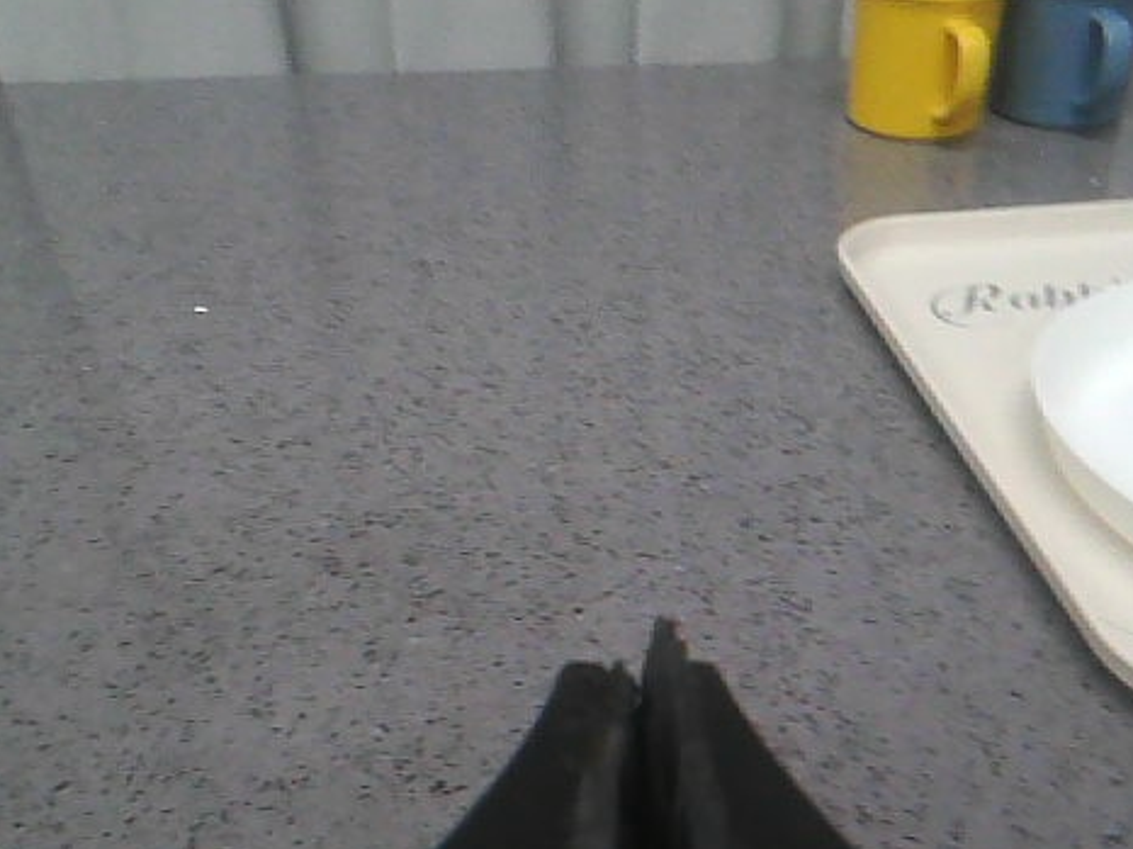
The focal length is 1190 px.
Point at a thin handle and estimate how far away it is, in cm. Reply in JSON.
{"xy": [968, 40], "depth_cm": 53.7}
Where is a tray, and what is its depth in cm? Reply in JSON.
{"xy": [959, 288], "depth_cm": 44.2}
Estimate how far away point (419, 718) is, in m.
0.266
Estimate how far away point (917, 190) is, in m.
0.532
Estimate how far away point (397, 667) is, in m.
0.280
